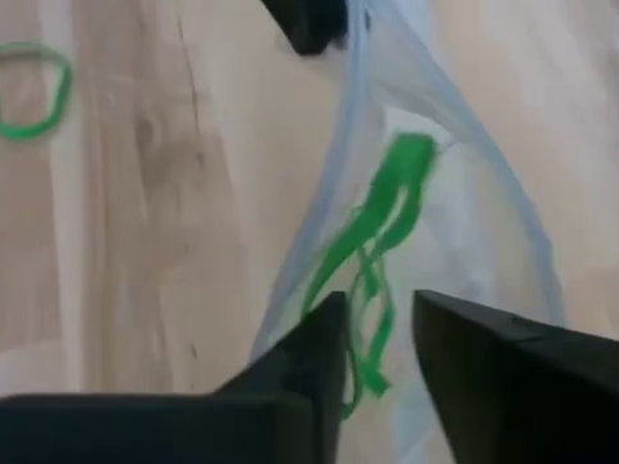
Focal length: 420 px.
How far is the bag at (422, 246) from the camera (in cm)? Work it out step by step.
True span ≈ 12.7 cm
Opposite edges: (308, 215), (558, 283)
Apparent span = √((558 − 308)² + (283 − 215)²) = 259 px
Distance = focal length × true span ÷ apparent span = 420 × 12.7 ÷ 259 = 20.6 cm
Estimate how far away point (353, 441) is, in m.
0.18
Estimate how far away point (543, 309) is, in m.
0.20
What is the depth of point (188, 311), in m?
0.19
